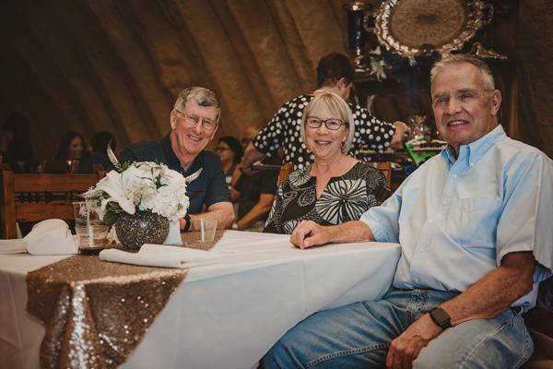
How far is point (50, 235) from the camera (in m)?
1.89
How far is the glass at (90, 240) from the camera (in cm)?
194.0
